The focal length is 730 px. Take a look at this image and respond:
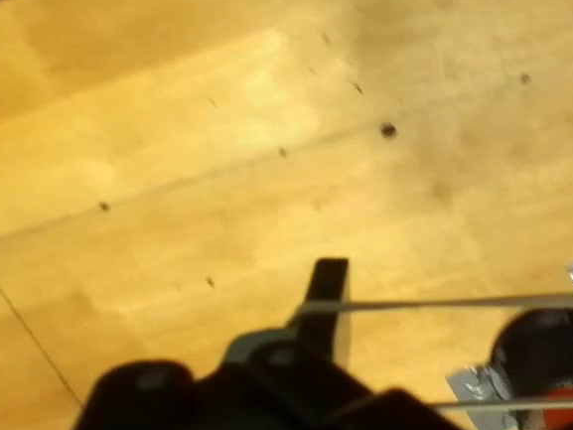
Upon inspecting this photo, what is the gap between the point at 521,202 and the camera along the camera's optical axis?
47.1 cm

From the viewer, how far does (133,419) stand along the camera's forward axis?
10.3cm

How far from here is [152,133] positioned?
0.495 m

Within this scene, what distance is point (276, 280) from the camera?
53.3 cm

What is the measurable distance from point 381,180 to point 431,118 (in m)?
0.055

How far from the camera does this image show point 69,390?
616 millimetres

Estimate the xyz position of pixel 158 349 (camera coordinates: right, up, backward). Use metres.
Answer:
(-0.093, -0.100, -0.578)

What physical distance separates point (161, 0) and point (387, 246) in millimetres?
216

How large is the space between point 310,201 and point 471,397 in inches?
8.14

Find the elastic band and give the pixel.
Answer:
(446,305)

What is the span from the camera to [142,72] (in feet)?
1.562

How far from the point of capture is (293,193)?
1.634 ft

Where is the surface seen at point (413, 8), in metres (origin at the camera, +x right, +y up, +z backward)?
(0.075, 0.124, -0.425)

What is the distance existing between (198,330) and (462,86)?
0.881 feet

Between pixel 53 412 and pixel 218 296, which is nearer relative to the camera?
pixel 218 296

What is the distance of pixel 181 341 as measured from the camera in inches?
22.52

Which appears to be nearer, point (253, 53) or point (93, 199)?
point (253, 53)

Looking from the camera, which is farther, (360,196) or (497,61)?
(360,196)
